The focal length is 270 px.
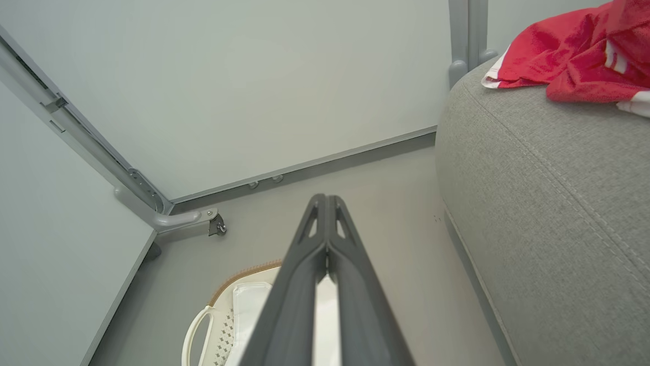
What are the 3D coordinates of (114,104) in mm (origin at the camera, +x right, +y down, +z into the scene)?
(-581, -216, 726)

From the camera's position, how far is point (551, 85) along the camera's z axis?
273 millimetres

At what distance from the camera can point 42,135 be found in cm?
60.5

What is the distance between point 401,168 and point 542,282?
0.591m

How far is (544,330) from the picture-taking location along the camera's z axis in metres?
0.228

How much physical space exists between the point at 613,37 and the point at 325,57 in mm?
524

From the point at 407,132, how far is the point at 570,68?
1.732 ft

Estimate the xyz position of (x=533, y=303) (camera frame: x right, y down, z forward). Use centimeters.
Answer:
(19.6, 11.2, 24.2)

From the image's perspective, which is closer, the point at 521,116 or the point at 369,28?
the point at 521,116

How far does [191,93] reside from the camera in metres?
0.709

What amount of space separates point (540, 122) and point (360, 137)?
53.7cm

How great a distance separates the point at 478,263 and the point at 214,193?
86.4cm

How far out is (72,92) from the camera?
70.1 centimetres

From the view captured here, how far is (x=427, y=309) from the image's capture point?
49.5 cm

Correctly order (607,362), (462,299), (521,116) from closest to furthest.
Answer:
1. (607,362)
2. (521,116)
3. (462,299)

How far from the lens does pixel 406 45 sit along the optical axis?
641 millimetres

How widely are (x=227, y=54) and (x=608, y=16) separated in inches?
25.97

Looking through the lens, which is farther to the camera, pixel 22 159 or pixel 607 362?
pixel 22 159

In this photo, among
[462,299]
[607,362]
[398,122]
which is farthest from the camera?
[398,122]

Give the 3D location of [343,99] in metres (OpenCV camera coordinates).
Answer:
(0.048, -0.218, 0.723)

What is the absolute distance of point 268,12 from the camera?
601 mm

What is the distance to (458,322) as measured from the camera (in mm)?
460

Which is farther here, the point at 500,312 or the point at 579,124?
the point at 500,312
